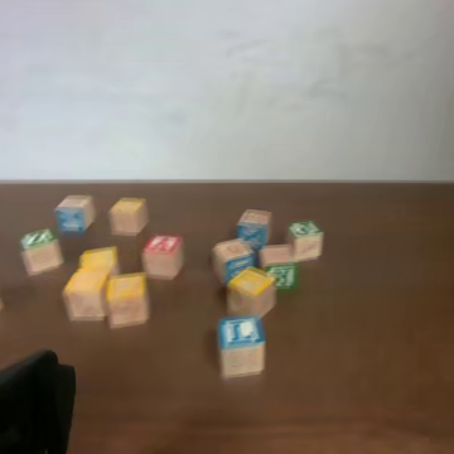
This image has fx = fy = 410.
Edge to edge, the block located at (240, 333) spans 1.3 inches.
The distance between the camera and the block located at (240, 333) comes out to 11.9 inches.
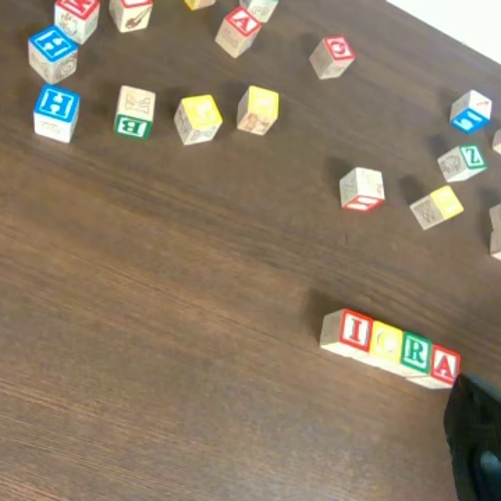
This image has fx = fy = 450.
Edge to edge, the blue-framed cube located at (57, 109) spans 1.3 inches.
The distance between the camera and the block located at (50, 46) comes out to 14.9 inches.
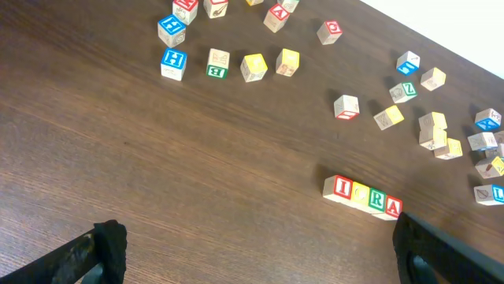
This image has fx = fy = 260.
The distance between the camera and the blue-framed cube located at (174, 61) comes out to 14.2 inches.
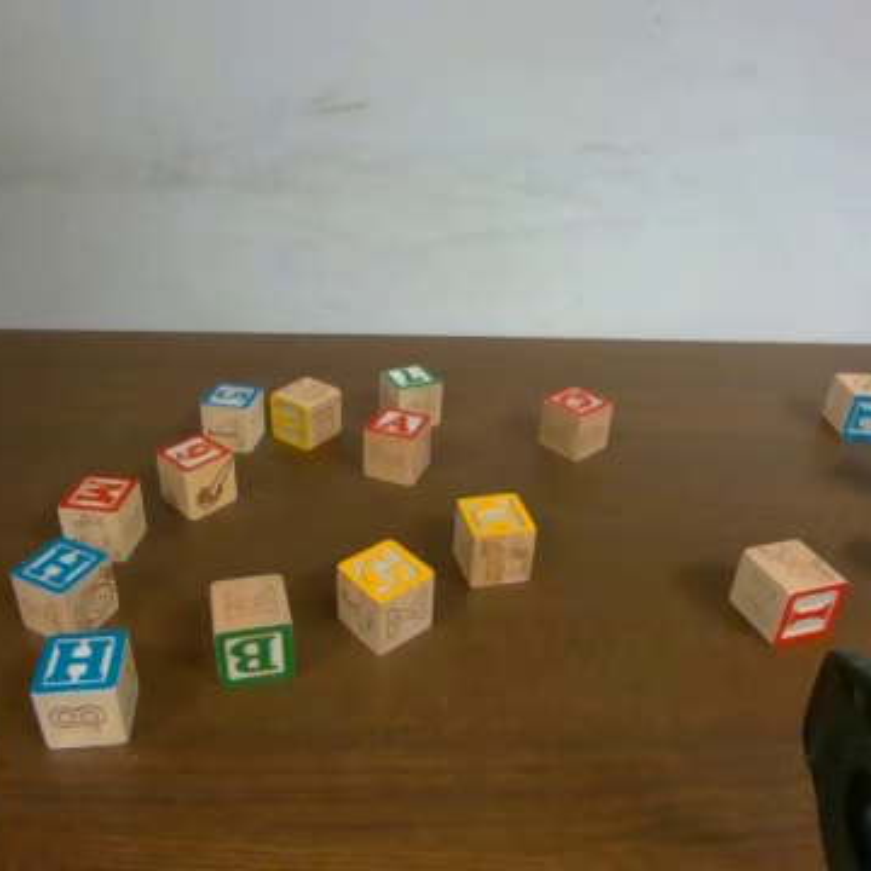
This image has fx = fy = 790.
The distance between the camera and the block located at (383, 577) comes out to 12.9 inches.
